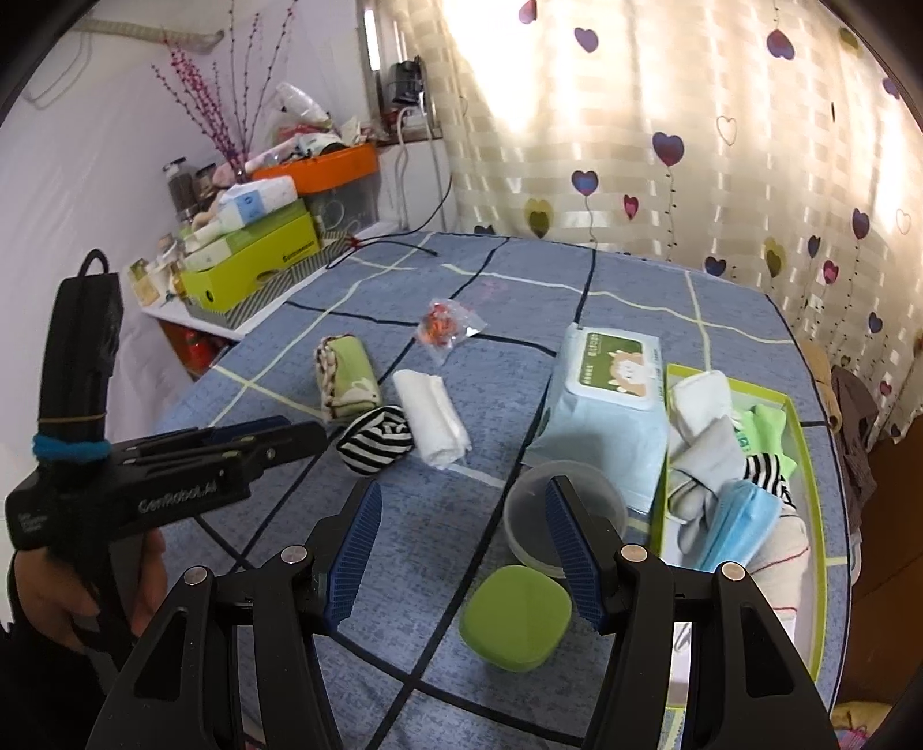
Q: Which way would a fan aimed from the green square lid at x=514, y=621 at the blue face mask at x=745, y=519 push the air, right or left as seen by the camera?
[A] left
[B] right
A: [B] right
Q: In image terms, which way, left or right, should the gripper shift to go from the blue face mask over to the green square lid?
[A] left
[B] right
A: [A] left
